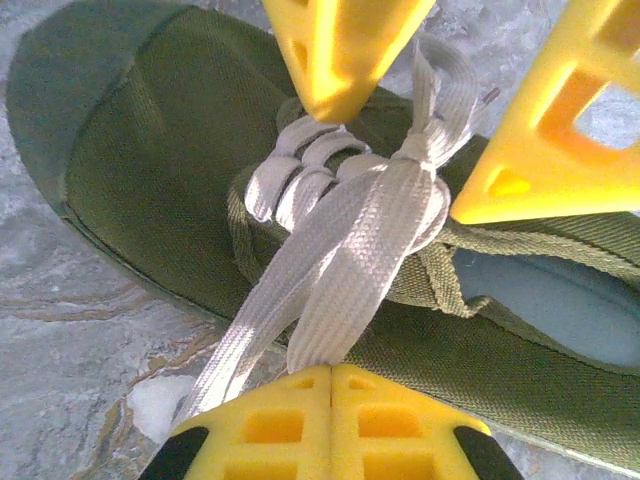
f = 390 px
Q: Distance of the spot at 53,314 from camera < 6.8 cm? Write 1 for yes and 0 for no.
A: 0
Q: Which of the spot at 373,439 or the spot at 621,288 is the shorter distance from the camera?
A: spot at 373,439
Q: If I'm looking through this camera, how far away is the spot at 61,183? (in cm) A rough figure will do. Just the number.
A: 11
Q: Tell me if the spot at 135,90 is beyond 20 cm from the camera. Write 1 for yes and 0 for no.
A: 0
Q: Tell me the distance from the viewpoint to the spot at 327,208. (in cm) A rough figure will do. Just the number.
A: 8
Q: camera to the spot at 272,228 distance pls
(in cm) A rough figure will do. Just the number.
A: 11
